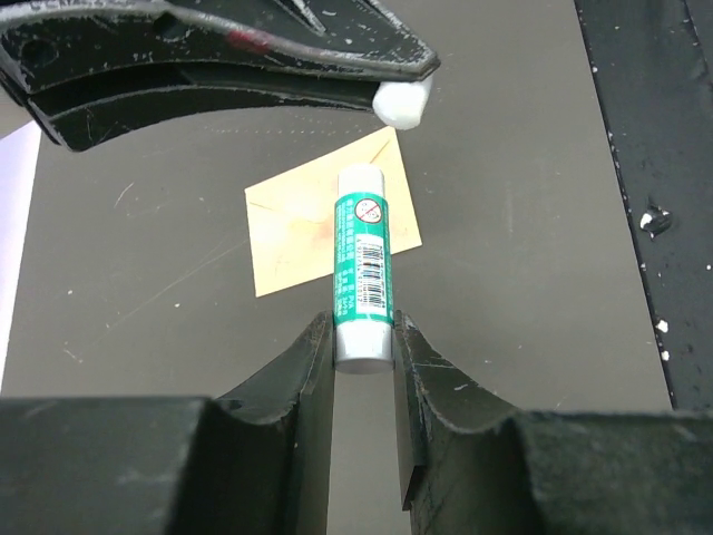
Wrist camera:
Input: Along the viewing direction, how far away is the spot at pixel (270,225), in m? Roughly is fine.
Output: 0.41
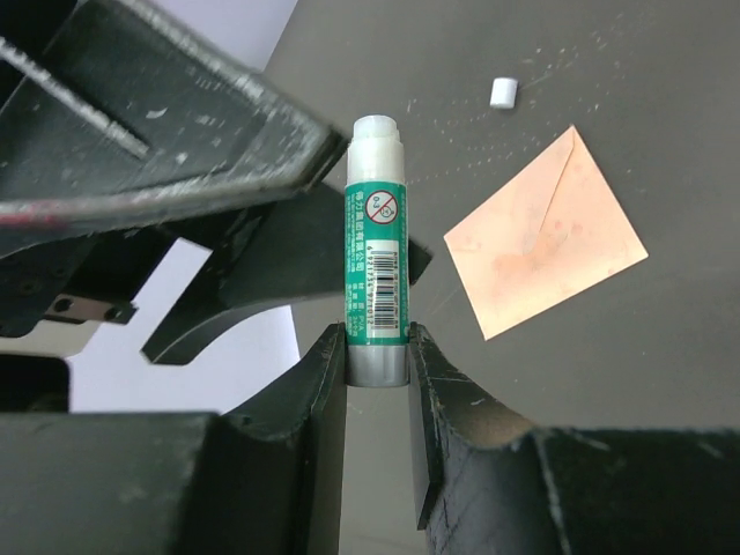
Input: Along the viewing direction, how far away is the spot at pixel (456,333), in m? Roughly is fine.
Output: 0.45
